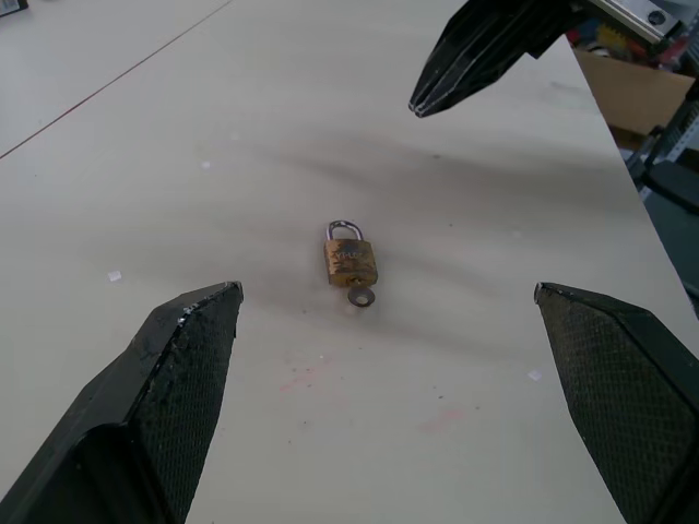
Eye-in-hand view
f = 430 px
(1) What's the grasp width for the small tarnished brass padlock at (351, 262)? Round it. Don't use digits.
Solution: two centimetres
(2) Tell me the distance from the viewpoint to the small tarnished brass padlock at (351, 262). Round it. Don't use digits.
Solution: twenty centimetres
